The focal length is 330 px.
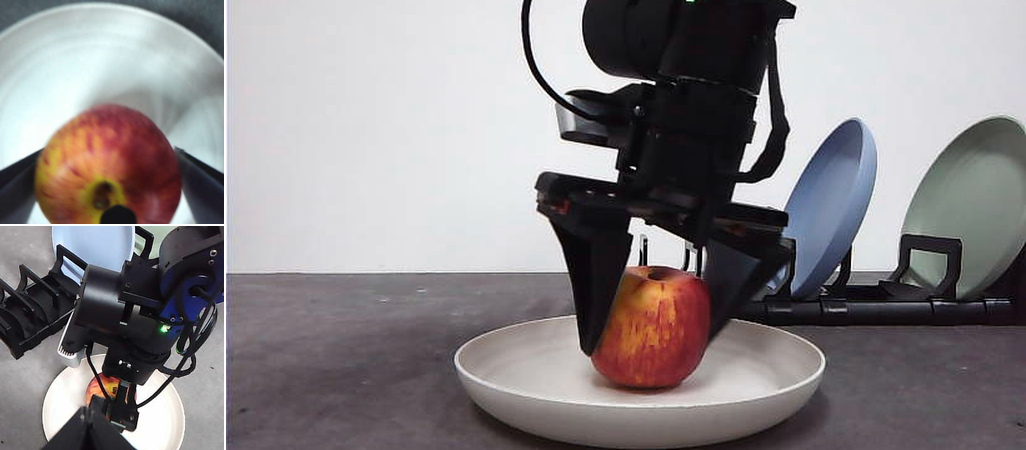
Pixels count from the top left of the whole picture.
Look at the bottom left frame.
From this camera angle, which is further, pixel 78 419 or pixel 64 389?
pixel 64 389

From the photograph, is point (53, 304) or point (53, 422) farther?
point (53, 304)

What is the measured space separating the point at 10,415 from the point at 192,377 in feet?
0.960

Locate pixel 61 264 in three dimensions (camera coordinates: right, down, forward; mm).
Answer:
(-100, -145, 657)

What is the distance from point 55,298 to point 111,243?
0.472ft

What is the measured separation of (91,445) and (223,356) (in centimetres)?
51.0

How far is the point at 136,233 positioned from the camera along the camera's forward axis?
2.218 ft

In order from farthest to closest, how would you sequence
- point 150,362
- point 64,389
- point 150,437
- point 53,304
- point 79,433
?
point 53,304, point 64,389, point 150,437, point 150,362, point 79,433

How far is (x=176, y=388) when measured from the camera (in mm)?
533

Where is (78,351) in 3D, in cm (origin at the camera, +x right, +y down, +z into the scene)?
(-4.0, 1.6, 39.5)

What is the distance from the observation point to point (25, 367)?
0.541 m

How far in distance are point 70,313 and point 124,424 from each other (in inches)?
10.57

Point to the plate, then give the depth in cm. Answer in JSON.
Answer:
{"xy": [159, 430], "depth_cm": 48.2}

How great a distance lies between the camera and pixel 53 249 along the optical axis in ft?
2.414

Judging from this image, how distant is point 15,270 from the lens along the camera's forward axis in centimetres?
68.8

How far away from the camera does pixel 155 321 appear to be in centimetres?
31.9

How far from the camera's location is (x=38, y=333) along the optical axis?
0.555 metres

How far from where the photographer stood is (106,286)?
1.021 ft
